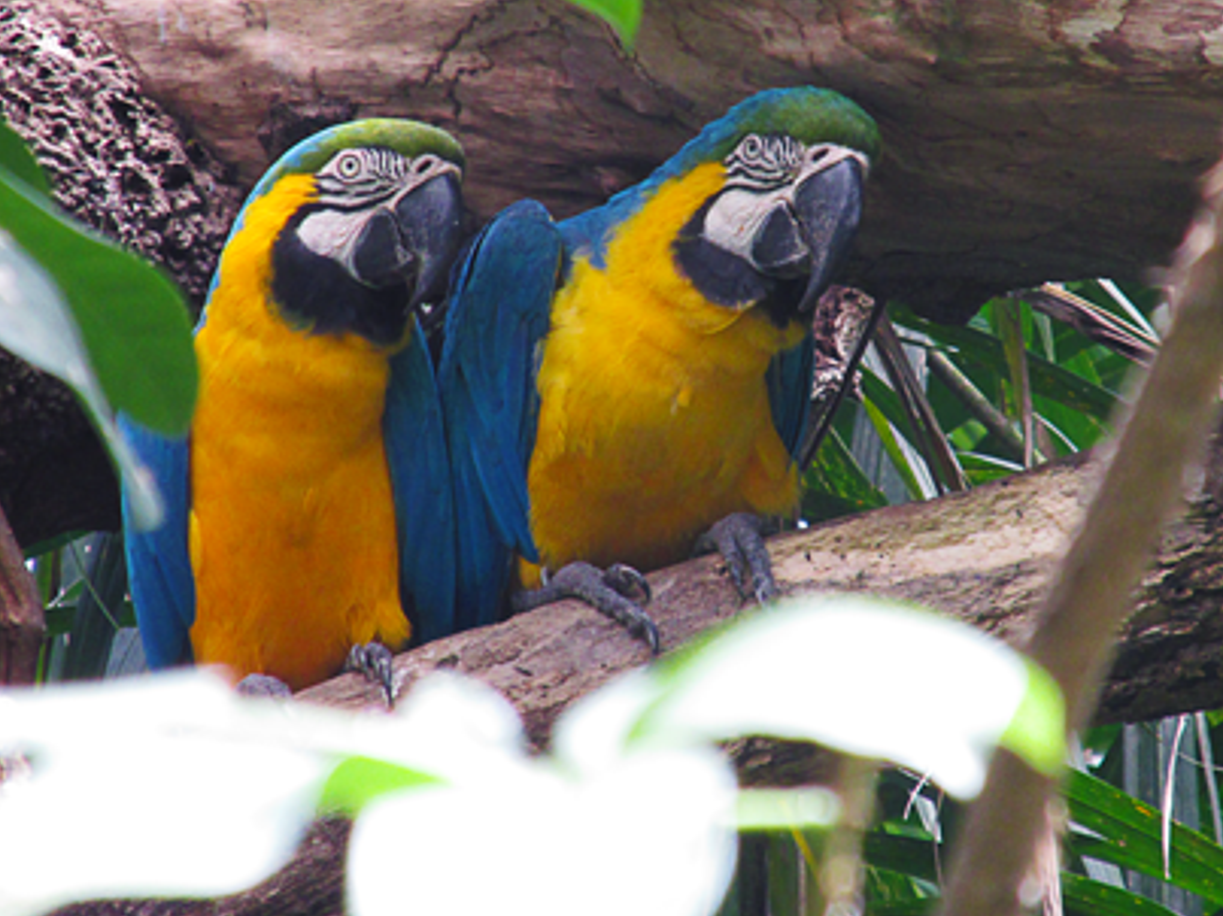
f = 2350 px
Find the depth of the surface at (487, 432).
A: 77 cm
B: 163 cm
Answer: B
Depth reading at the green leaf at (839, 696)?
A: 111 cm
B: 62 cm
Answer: B
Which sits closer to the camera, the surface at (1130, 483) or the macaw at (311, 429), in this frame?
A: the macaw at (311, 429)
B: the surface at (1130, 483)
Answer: B
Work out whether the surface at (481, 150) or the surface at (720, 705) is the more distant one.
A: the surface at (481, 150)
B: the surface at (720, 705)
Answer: A
